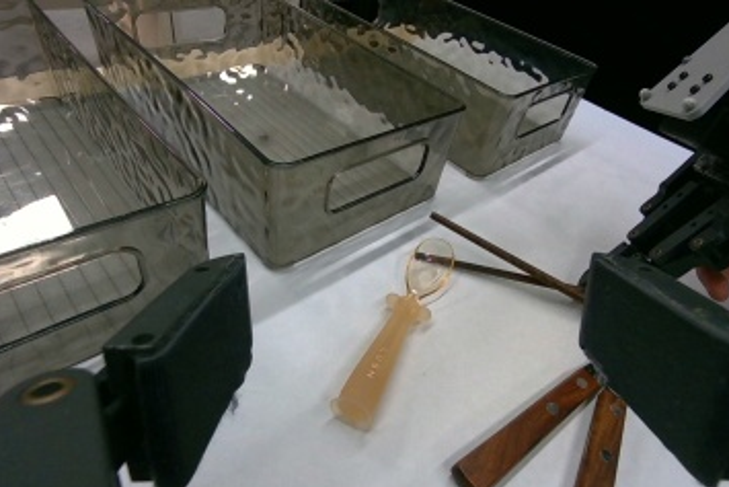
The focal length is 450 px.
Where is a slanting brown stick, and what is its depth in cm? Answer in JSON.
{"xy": [598, 467], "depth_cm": 20.3}
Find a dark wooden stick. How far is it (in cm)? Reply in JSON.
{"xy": [489, 461], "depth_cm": 19.6}
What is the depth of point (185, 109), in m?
0.266
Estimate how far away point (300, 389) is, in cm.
21.6
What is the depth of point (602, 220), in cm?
36.6
